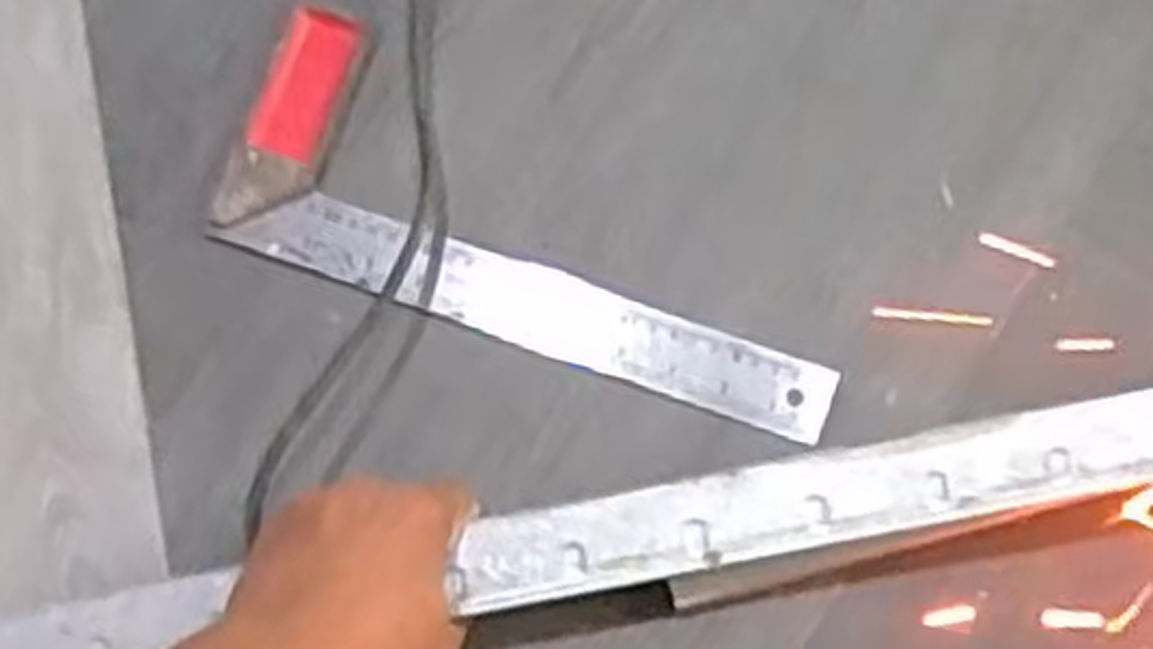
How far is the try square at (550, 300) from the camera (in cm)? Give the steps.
Edge pixels: (231, 153), (841, 380)
Physical span ≈ 31.1 cm
Span in pixels = sqrt((841 - 231)^2 + (380 - 153)^2) = 651 px
Focal length ≈ 1490 px
Depth = focal length * physical span / span in pixels = 1490 * 31.1 / 651 = 71.2 cm
